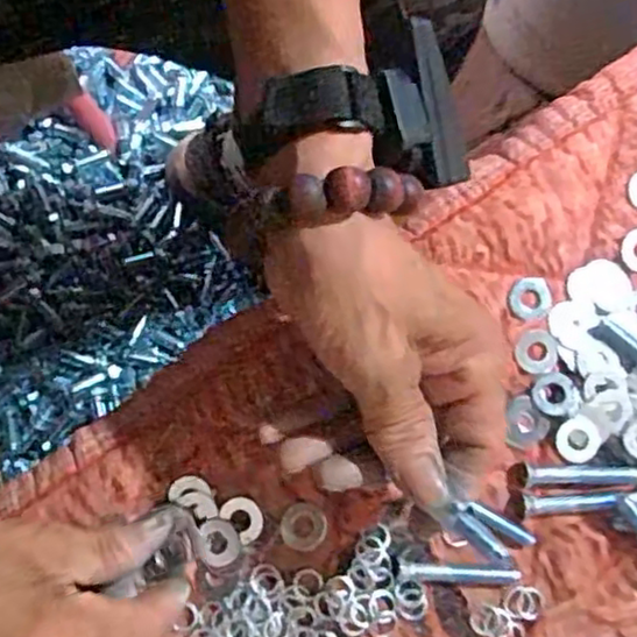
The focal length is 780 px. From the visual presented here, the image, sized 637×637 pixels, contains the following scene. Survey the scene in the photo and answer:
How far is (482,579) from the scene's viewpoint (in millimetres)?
373

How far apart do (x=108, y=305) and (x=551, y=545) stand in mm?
513

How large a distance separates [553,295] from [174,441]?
20.1 centimetres

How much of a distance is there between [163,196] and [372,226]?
1.808 ft

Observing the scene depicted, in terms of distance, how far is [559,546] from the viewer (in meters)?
0.377

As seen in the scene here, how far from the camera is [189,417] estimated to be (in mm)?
379

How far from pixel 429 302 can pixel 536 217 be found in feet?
0.435

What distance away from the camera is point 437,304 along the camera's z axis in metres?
0.295

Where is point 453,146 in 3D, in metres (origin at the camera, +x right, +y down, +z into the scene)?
(0.057, -0.074, 0.333)

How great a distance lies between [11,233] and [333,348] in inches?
22.20

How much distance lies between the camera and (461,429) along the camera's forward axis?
12.52 inches

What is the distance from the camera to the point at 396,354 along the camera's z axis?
288 millimetres

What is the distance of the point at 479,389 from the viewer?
0.308 m

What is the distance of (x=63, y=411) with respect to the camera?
0.736 m

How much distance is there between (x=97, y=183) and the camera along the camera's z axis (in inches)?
31.86

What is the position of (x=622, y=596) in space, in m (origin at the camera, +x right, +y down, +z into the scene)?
(0.140, 0.128, 0.374)

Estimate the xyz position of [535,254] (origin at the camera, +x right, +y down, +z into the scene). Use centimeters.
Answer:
(10.8, -3.3, 39.5)

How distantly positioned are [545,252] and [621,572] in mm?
155
